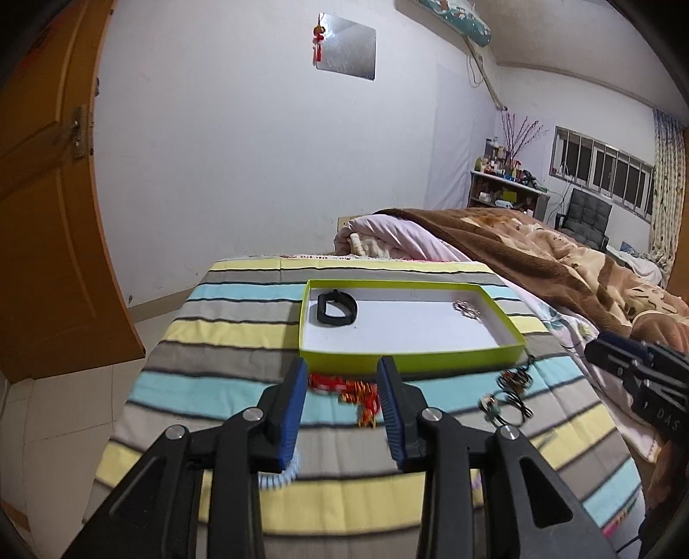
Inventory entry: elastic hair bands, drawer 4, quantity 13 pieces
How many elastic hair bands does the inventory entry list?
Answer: The entry lists 13 pieces.
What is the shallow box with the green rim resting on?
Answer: It is resting on a striped cloth.
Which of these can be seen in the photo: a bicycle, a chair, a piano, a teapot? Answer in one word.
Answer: Chair
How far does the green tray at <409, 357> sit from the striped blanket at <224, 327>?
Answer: 23.1 cm
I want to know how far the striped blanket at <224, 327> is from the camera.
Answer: 32.0 cm
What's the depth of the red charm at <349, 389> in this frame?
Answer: 24.5 cm
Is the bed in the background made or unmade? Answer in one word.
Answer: Unmade
